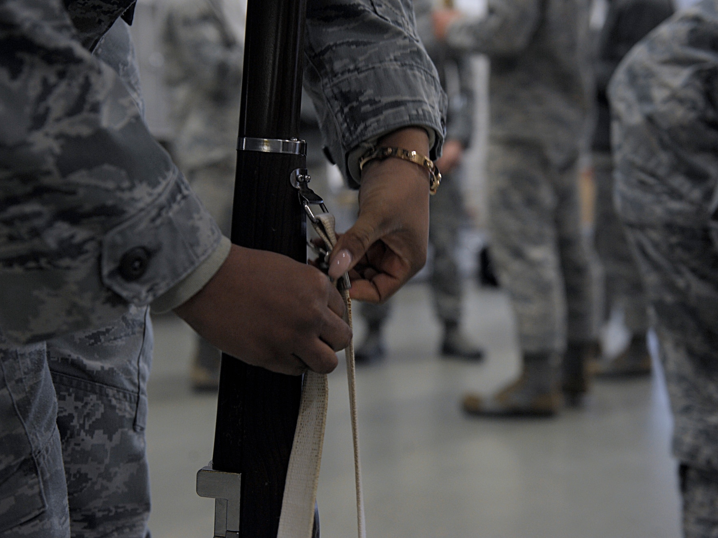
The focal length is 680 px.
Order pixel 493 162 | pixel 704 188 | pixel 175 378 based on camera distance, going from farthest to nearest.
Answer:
1. pixel 175 378
2. pixel 493 162
3. pixel 704 188

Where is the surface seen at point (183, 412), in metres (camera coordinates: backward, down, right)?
(-1.98, 0.42, -0.51)

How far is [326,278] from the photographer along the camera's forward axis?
436 mm

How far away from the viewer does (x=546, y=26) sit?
191 centimetres

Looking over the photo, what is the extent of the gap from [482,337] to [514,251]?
3.99 feet

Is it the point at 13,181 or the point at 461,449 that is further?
the point at 461,449

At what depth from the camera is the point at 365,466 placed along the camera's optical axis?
62.2 inches

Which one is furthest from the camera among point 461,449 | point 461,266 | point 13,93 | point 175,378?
point 461,266

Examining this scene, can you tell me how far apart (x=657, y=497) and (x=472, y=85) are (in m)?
1.80

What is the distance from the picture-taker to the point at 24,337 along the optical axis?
39cm

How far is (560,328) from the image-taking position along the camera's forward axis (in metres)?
1.89

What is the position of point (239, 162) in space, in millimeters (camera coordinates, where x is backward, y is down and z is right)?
(-499, -78, -87)

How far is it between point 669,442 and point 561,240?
0.66 m

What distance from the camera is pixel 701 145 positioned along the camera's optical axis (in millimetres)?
989

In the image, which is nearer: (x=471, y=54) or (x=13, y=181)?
(x=13, y=181)

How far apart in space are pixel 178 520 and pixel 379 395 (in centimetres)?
94

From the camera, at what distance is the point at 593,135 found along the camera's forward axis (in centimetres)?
256

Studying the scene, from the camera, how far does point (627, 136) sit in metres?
1.08

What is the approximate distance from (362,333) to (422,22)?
1395 mm

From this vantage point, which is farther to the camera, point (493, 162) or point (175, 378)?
point (175, 378)

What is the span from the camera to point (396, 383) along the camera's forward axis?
2.30 metres

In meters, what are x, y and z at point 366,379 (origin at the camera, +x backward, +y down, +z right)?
(-2.37, 0.38, 0.02)

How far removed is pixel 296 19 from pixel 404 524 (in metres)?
1.04
